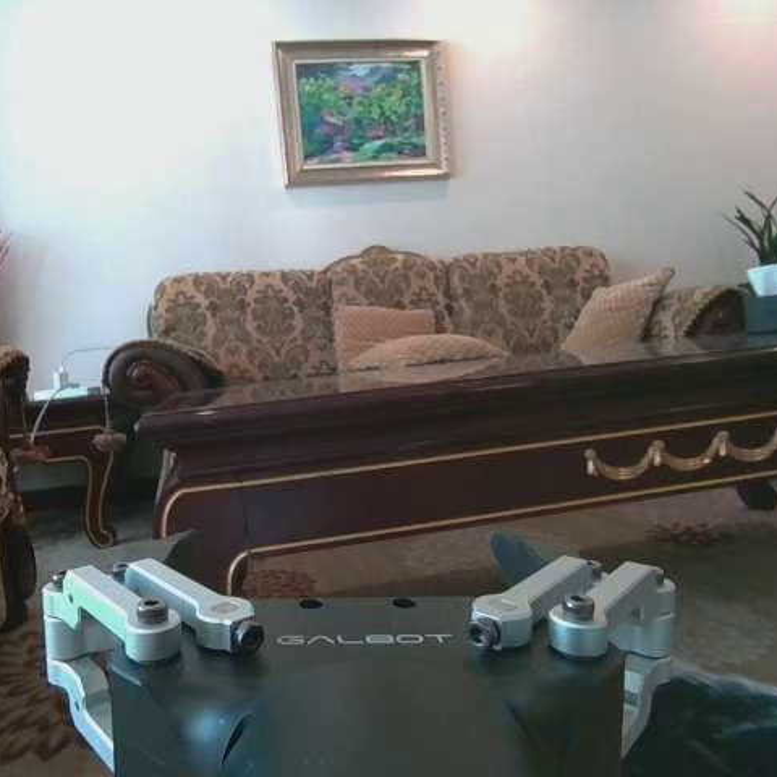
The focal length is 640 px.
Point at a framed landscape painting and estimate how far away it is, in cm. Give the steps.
Pixel: (360, 101)
Edges: (281, 114), (444, 105)
Size in the image = sqrt((444 - 281)^2 + (114 - 105)^2) = 163 px
Real size: about 79.1 cm
Distance = focal length * real size / size in the image = 640 * 79.1 / 163 = 310.6 cm
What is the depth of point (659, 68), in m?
3.232
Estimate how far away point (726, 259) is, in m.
3.312
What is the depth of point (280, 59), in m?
2.934
